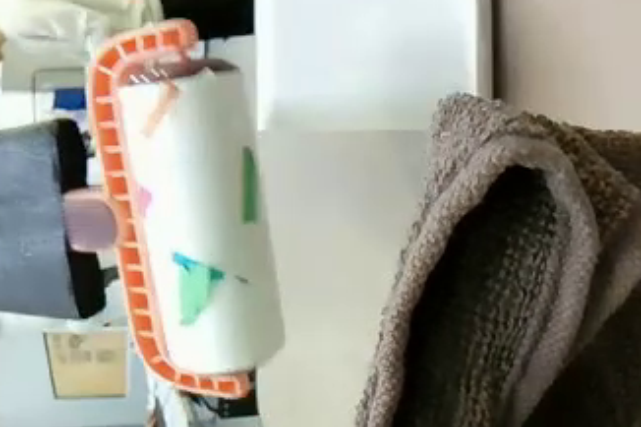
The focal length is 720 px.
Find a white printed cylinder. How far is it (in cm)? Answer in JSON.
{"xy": [187, 136], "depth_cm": 21.8}
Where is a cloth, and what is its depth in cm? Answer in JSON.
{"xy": [559, 366], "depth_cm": 10.9}
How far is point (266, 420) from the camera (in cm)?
76.2
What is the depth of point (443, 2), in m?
0.299
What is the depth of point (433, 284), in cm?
11.2
